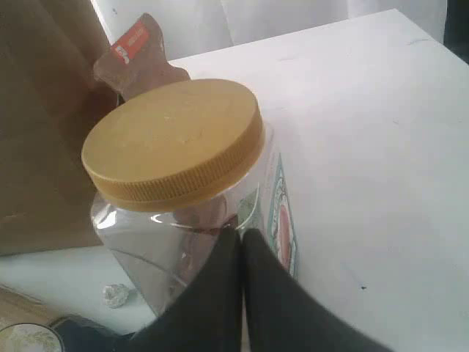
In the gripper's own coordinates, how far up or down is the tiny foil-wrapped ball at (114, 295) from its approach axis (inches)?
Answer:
down 5.9 inches
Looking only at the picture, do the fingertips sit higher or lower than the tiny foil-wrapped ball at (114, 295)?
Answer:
higher
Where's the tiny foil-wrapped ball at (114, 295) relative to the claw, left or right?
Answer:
left
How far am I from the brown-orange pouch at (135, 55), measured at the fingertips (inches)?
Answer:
7.8 inches
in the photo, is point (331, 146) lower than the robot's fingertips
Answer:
no
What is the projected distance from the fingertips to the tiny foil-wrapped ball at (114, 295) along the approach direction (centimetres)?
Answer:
15.4 centimetres
